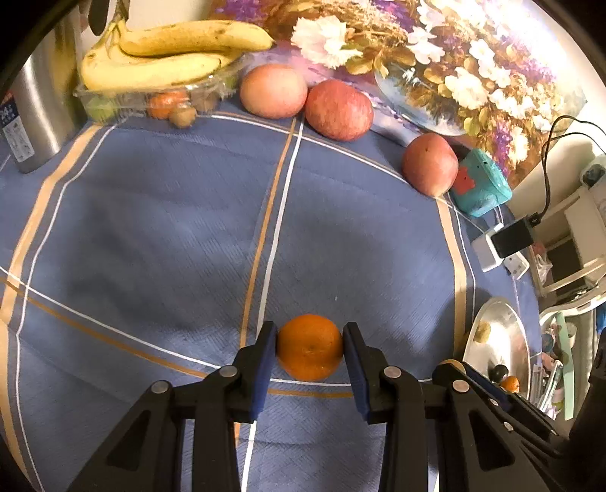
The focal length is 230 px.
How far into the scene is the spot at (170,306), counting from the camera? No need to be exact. about 5 in
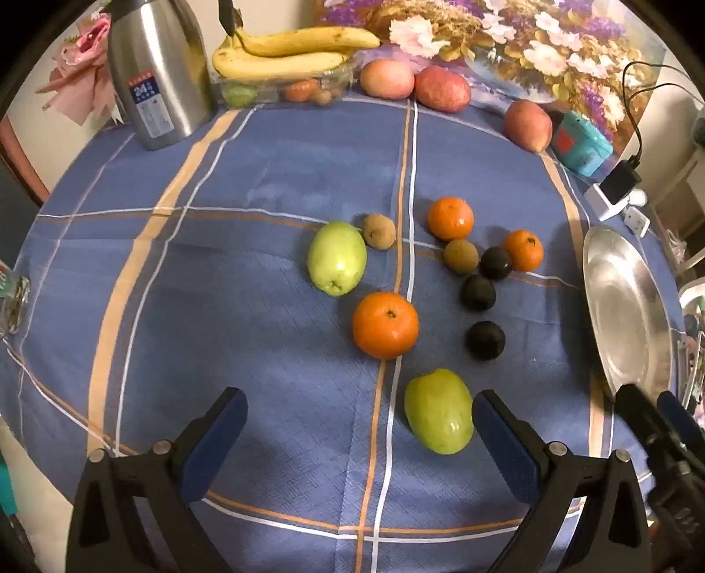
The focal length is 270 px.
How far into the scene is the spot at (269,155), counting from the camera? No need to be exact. about 9 in
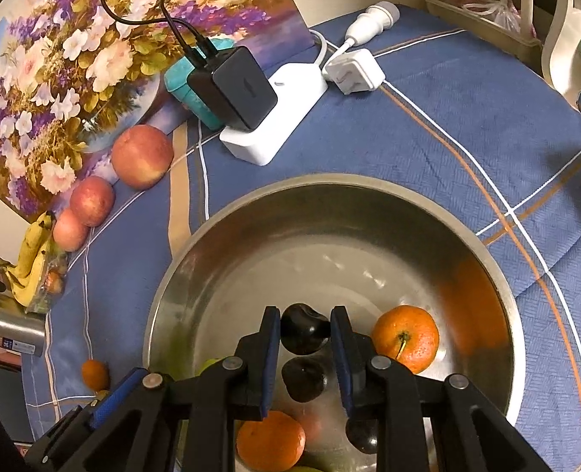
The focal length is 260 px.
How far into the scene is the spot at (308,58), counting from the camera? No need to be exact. about 11 in
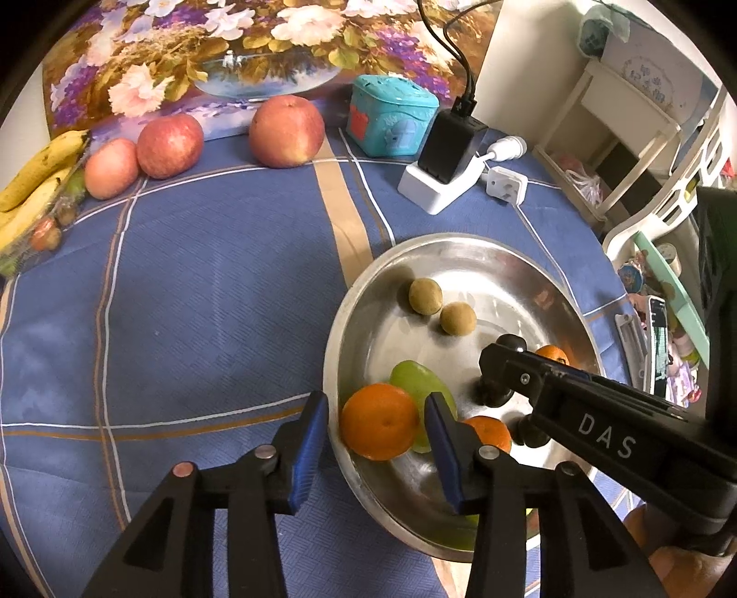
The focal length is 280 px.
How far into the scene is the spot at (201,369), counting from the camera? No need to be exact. about 6 in
